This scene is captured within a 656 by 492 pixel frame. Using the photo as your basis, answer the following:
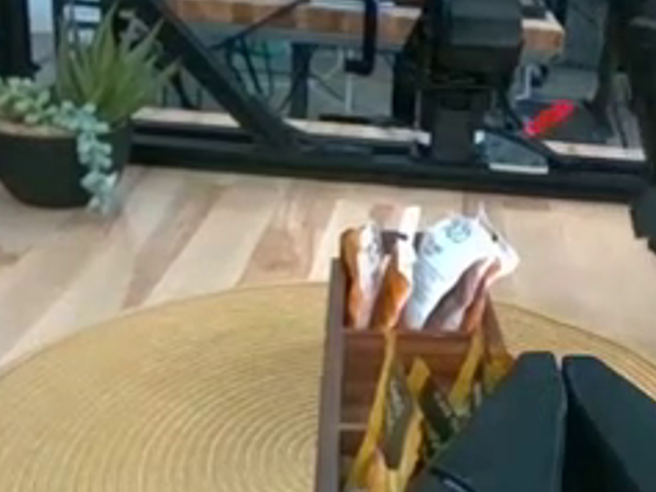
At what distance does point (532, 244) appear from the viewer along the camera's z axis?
647 mm

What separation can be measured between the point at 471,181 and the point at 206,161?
22.1cm

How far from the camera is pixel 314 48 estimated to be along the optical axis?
1736mm

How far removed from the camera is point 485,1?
0.68 m

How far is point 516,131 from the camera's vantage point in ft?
2.61

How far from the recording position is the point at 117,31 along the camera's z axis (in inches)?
26.85

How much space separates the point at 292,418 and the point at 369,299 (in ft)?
0.22

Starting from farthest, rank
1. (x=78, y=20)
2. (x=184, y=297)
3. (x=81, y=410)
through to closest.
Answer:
(x=78, y=20) > (x=184, y=297) > (x=81, y=410)

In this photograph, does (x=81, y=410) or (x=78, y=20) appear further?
(x=78, y=20)

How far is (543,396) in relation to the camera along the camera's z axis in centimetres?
8.8

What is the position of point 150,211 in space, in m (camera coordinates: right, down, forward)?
(-0.123, -0.025, 0.682)

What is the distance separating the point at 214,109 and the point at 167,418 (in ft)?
1.58

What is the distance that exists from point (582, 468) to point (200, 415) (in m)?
0.36

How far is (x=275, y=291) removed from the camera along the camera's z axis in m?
0.56

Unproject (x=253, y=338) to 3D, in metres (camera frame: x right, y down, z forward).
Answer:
(-0.038, 0.050, 0.500)

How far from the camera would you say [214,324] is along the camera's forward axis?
517 millimetres

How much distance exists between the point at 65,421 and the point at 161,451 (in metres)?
0.05

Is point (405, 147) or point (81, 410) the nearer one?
point (81, 410)

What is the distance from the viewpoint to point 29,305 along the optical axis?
21.02 inches

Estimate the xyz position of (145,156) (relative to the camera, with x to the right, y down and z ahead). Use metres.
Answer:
(-0.146, -0.075, 0.786)

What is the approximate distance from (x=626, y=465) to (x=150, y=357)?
16.67 inches

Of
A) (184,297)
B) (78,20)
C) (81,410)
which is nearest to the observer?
(81,410)
